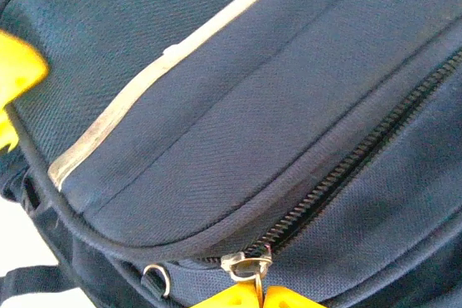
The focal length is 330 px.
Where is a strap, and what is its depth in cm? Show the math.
Pixel: (34, 279)
Edges: (28, 267), (34, 292)
Size in the image = √((34 - 28)² + (292 - 267)²) = 26 px
Actual size ≈ 1.9 cm
Depth = focal length · actual size / size in the image = 330 · 1.9 / 26 = 24.1 cm
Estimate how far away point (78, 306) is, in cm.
22.7
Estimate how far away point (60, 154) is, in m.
0.115
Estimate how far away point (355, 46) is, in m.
0.098
